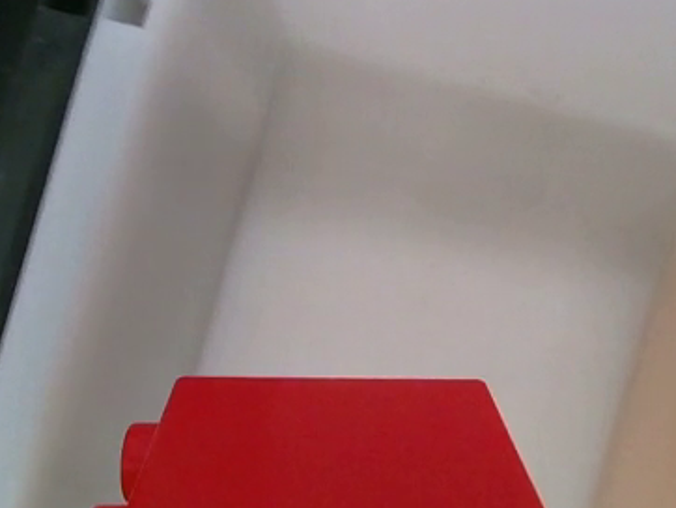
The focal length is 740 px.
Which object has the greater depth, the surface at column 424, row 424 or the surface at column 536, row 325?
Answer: The surface at column 536, row 325
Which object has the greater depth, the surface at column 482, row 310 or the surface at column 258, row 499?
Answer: The surface at column 482, row 310
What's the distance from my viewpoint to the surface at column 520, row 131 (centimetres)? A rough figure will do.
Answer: 18 centimeters
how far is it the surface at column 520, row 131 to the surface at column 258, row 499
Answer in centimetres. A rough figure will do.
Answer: 13 centimeters
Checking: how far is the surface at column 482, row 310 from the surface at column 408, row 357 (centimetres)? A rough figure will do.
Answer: 2 centimeters
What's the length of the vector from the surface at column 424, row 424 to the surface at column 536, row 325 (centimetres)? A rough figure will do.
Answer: 10 centimeters
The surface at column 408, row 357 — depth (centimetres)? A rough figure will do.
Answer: 17 centimeters
